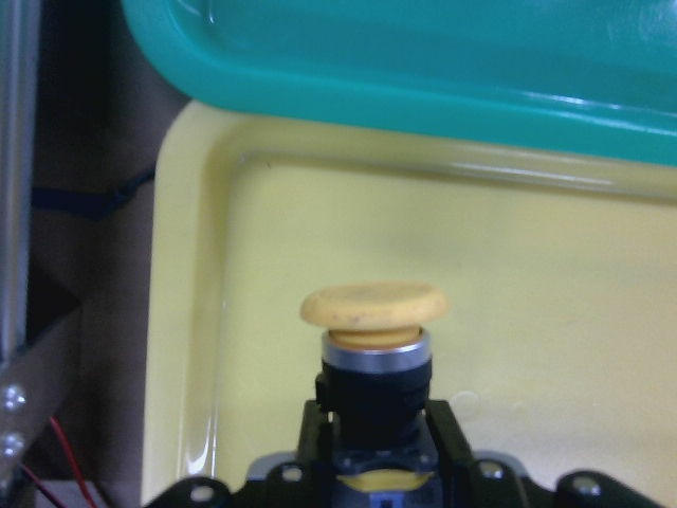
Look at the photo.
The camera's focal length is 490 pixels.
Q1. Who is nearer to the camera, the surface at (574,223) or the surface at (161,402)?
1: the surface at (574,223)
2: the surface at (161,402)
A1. 2

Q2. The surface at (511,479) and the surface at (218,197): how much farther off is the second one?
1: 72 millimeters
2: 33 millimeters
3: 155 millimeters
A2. 1

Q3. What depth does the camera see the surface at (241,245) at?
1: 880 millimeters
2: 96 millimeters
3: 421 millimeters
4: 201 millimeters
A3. 4

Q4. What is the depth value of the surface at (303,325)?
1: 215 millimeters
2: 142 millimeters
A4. 1

